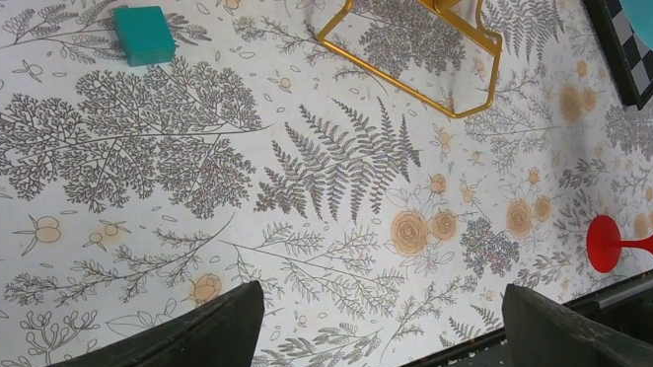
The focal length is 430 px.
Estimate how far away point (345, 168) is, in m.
0.345
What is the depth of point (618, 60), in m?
0.546
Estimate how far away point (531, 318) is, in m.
0.122
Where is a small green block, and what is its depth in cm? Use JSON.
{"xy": [142, 29], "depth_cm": 24.6}
